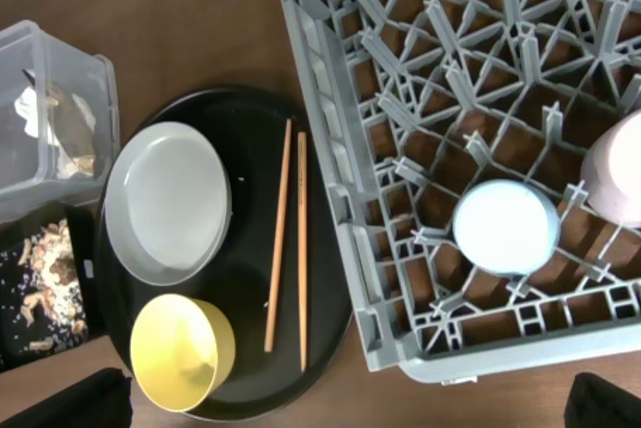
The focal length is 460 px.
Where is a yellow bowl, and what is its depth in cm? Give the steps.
Pixel: (183, 335)
Endpoints: (182, 296), (182, 410)
Size in pixels = 410 - 296 = 114 px
True size ≈ 11.7 cm
Distance = focal length · true size / size in pixels = 460 · 11.7 / 114 = 47.2 cm
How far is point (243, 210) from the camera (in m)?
0.499
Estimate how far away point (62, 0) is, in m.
0.650
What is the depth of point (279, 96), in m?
0.473
